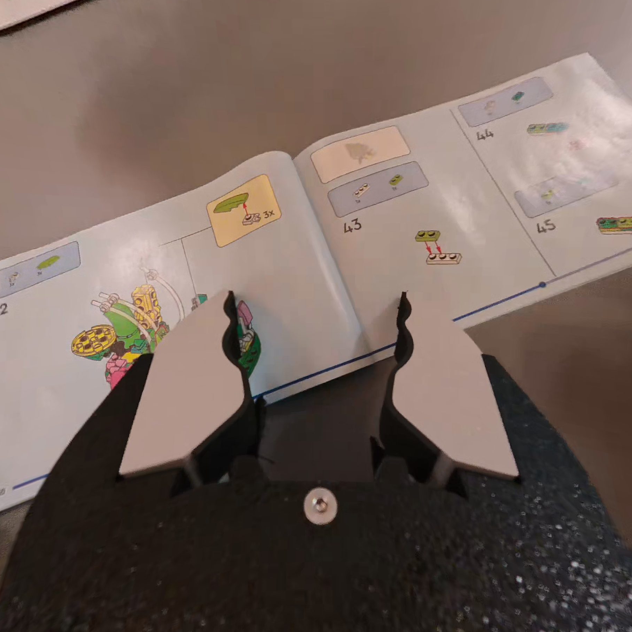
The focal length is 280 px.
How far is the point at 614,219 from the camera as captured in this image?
146 millimetres

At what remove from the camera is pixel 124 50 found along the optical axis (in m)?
0.19

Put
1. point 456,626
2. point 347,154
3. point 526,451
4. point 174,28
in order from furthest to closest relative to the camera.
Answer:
point 174,28 > point 347,154 > point 526,451 > point 456,626

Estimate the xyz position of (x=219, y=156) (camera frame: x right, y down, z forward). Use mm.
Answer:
(-59, -97, 170)

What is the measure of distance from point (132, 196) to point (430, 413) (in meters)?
0.19

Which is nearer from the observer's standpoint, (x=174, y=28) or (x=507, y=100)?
(x=507, y=100)

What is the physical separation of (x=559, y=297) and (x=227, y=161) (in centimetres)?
19.6

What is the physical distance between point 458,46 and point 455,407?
0.23m

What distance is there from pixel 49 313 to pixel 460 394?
19.9 centimetres

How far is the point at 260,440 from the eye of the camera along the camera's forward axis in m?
0.13

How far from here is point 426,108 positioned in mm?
168

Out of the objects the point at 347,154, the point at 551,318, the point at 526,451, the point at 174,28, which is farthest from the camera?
the point at 174,28

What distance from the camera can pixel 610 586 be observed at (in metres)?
0.04

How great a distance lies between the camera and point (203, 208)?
0.16 meters

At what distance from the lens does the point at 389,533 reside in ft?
0.15

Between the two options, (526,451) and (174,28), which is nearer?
(526,451)

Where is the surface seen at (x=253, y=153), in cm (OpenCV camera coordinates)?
(-3.8, -9.9, 16.9)

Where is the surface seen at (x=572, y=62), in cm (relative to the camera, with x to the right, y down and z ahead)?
(15.8, -15.6, 16.9)

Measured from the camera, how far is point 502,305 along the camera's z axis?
14.1 centimetres

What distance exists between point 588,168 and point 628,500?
164 millimetres

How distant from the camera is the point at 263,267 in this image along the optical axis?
0.485 ft

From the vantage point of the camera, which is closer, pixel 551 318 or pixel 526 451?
pixel 526 451

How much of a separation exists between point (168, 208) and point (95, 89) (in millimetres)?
113
